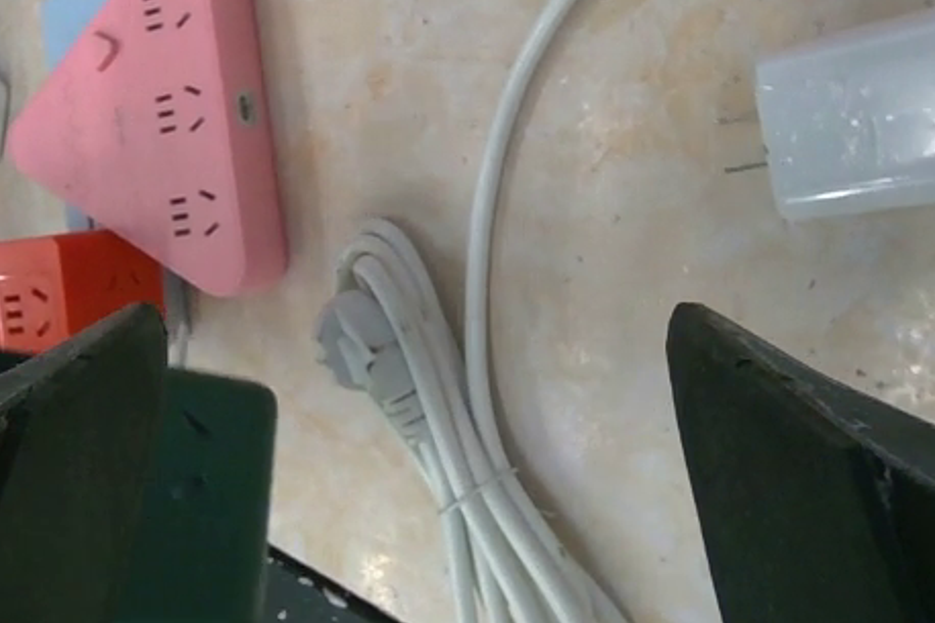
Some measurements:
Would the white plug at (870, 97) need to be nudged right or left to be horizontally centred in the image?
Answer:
left
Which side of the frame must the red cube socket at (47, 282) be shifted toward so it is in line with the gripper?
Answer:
right
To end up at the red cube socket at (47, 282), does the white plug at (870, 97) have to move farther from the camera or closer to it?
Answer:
farther
